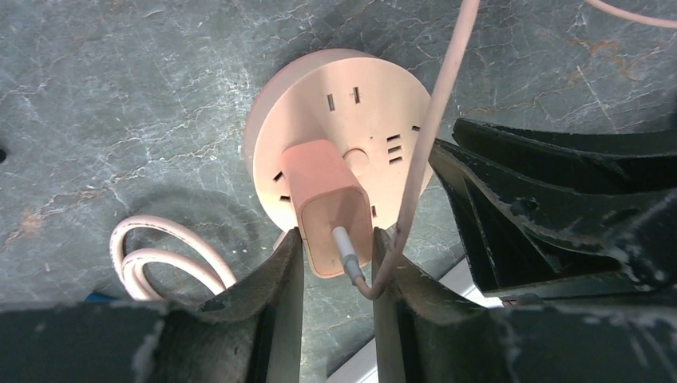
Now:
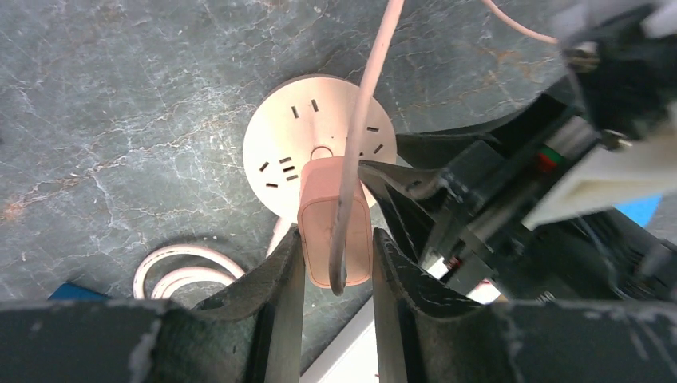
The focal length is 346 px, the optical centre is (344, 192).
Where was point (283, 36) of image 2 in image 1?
[325, 27]
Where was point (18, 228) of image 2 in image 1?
[38, 240]
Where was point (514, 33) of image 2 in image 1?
[617, 19]
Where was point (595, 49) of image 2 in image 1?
moved
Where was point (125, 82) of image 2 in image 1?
[139, 85]
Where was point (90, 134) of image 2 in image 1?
[104, 144]
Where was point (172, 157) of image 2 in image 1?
[196, 168]
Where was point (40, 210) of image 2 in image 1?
[59, 222]
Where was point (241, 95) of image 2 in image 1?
hidden
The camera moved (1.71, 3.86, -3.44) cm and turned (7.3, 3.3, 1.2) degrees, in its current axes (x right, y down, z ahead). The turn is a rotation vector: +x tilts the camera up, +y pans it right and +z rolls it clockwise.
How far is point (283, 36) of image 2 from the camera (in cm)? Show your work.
Match in image 1: (325, 27)
Lens distortion: small
Without the rotation = (325, 27) rotated by (-7.3, -3.3, -1.2) degrees = (304, 78)
Shift in y = 78 - 36 = 42 px
Pixels from centre = 78 - 192 = -114 px
Depth = (focal length · move down - pixels from centre · move ahead) / shift = (346 · 3.86 - (-114) · (-3.44)) / 42 = (1335.56 - 392.16) / 42 = 943.4 / 42 = 22.5 cm
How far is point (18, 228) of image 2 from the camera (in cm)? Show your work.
Match in image 1: (38, 240)
Lens distortion: small
Without the rotation = (38, 240) rotated by (-7.3, -3.3, -1.2) degrees = (-8, 297)
Shift in y = 297 - 228 = 69 px
Pixels from centre = 297 - 192 = 105 px
Depth = (focal length · move down - pixels from centre · move ahead) / shift = (346 · 3.86 - 105 · (-3.44)) / 69 = (1335.56 - (-361.2)) / 69 = 1696.76 / 69 = 24.6 cm
